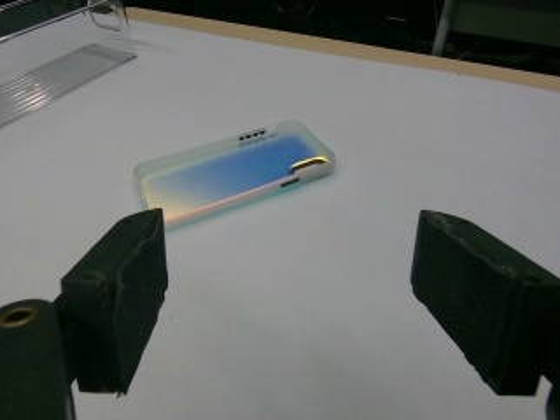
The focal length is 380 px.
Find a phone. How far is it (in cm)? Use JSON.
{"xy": [214, 177], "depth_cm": 29.4}
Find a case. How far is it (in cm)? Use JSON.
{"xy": [18, 53], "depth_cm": 50.6}
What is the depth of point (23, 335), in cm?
5.9
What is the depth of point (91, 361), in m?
0.068
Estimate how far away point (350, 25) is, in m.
1.840
